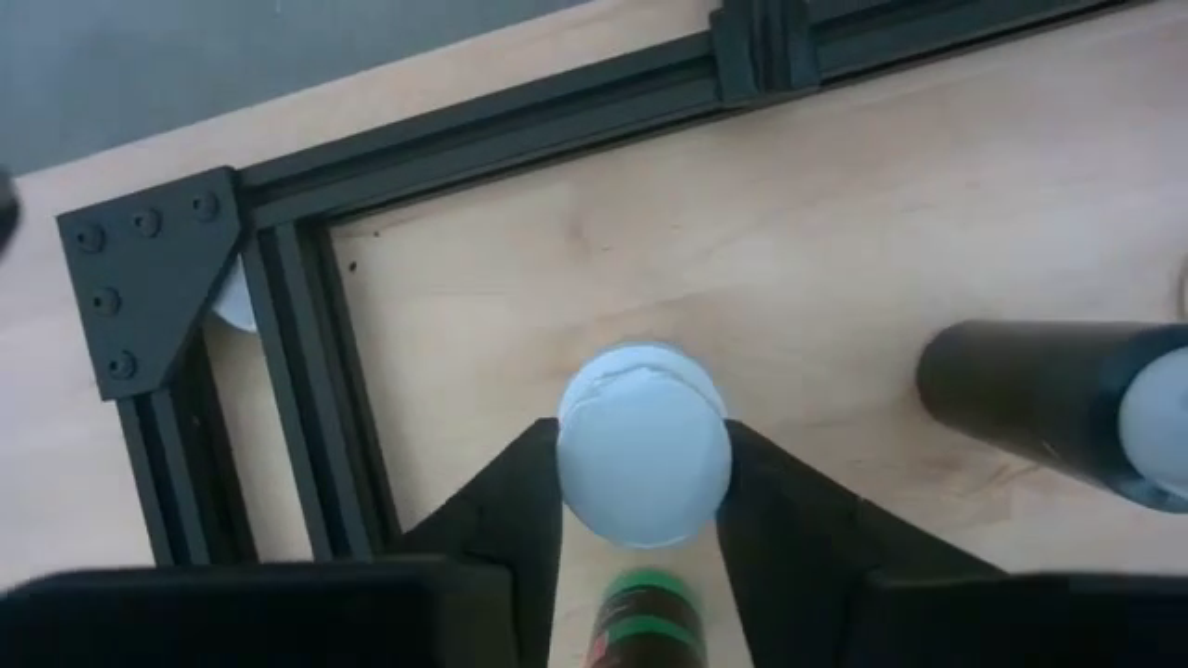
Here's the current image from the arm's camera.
Question: If the gripper fingers can only open to 1 centimeter, is the white cap at column 641, row 411 too wide to fit between them?
a) No b) Yes
Answer: b)

Question: The white cap at column 641, row 411 is staying where it is; to get the black frame rail at column 154, row 242 there, must it go farther from the camera or closer to it?
a) farther b) closer
Answer: b)

Question: On the screen, to get to the white cap at column 641, row 411, which vertical direction does the black frame rail at column 154, row 242 need to take?
a) down b) up
Answer: a)

Question: In terms of the image's left and right, which way does the white cap at column 641, row 411 go to reach the black frame rail at column 154, row 242?
a) right b) left
Answer: b)

